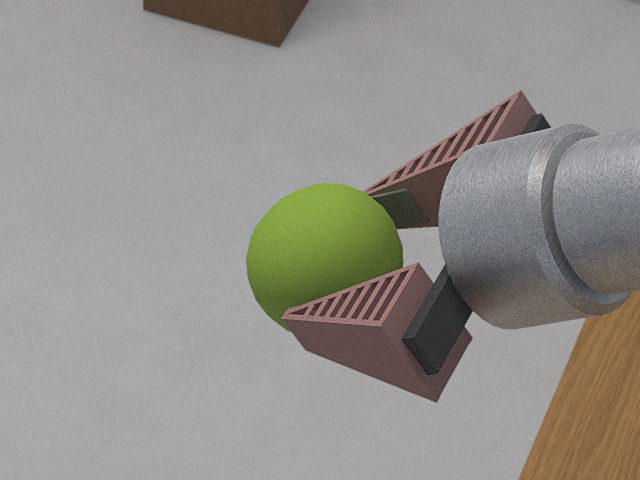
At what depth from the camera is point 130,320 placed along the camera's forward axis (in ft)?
7.570

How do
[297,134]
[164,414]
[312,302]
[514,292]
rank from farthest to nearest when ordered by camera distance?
[297,134] → [164,414] → [312,302] → [514,292]

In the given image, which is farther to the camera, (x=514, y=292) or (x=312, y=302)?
(x=312, y=302)

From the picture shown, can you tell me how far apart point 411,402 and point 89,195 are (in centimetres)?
43.4

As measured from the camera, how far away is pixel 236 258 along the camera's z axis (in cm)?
237.4

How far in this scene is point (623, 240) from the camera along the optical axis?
2.601 ft

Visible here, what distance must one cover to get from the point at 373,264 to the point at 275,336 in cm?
141.0

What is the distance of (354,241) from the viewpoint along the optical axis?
34.99 inches

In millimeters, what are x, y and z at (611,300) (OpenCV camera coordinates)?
(105, 22, 832)

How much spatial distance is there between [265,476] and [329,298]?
4.316ft

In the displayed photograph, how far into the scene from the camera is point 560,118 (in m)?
2.543

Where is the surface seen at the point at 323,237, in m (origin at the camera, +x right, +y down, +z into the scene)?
(0.001, -0.001, 0.888)

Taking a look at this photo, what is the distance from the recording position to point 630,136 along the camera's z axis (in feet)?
2.631

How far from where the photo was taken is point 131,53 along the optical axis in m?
2.597

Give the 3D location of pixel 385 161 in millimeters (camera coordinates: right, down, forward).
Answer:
(71, -85, 2485)

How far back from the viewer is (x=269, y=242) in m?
0.897

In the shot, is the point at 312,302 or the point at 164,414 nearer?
the point at 312,302

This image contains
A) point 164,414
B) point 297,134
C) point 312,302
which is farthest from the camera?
point 297,134

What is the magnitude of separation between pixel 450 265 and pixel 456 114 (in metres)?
1.717

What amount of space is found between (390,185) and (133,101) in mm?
1641

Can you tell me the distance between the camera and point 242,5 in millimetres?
2584

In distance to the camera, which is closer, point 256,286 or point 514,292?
point 514,292

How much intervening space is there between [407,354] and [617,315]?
44.7 centimetres
